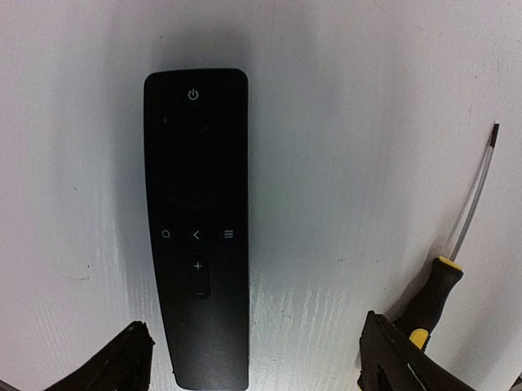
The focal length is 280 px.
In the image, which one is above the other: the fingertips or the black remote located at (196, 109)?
The black remote located at (196, 109).

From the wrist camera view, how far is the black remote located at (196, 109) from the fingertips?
8.5 centimetres.

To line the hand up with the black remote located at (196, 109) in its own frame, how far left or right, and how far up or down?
1.9 centimetres to the left, then 7.4 centimetres up.

